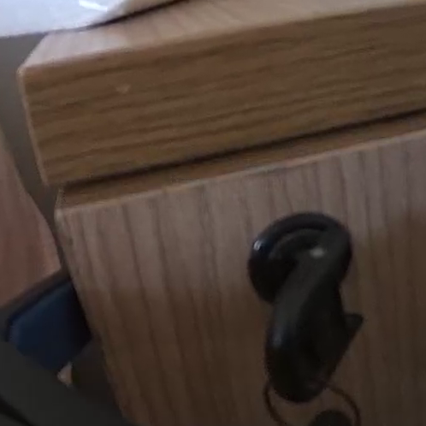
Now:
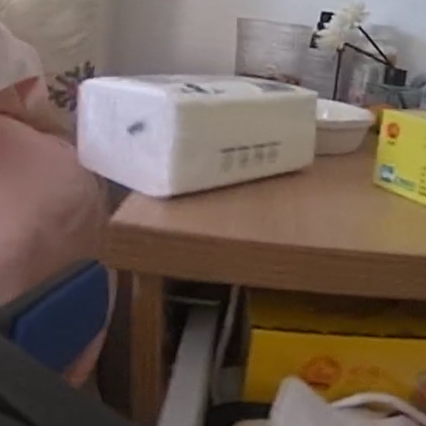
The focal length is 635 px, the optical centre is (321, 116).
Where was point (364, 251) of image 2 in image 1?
out of view
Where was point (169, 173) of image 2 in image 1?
out of view
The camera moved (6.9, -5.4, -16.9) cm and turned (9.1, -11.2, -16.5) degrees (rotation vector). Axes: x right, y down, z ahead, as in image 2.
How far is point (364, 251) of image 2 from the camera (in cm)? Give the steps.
Match in image 1: out of view, so can't triangulate
Depth ≈ 30.2 cm
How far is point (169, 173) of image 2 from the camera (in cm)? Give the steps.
Match in image 1: out of view, so can't triangulate
Depth ≈ 32.9 cm
